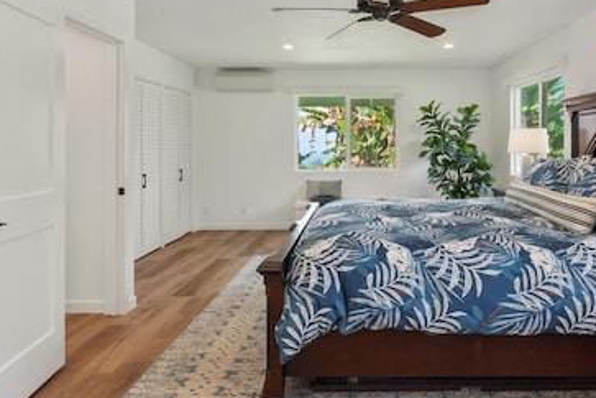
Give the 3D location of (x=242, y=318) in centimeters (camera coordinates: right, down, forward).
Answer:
(-36, 81, 342)

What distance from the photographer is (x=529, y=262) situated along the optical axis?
6.48 feet

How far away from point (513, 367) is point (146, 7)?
361 cm

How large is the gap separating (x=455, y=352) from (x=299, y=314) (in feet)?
2.40

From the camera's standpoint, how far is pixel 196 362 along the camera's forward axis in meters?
2.77

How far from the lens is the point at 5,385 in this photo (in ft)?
7.75

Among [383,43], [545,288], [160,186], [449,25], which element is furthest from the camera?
[160,186]

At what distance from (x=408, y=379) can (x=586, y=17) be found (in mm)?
3275

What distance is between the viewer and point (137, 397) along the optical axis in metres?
2.44

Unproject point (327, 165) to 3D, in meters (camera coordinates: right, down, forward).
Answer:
(0.45, -0.49, 6.77)

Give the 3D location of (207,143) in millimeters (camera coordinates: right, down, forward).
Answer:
(-1213, -786, 6879)

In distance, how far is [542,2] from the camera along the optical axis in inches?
131

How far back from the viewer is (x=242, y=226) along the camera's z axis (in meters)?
6.93

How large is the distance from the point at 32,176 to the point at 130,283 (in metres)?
1.42

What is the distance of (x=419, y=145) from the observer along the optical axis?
254 inches

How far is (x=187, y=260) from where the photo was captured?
17.1 feet

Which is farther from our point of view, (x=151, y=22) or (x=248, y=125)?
(x=248, y=125)

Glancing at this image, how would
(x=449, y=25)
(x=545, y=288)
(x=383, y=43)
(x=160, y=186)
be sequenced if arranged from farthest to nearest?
(x=160, y=186) > (x=383, y=43) > (x=449, y=25) > (x=545, y=288)

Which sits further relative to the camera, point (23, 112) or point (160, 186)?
point (160, 186)

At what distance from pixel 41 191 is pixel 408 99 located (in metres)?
4.94

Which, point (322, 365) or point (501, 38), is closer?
point (322, 365)

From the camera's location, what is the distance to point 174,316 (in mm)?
3554

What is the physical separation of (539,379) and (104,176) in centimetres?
304
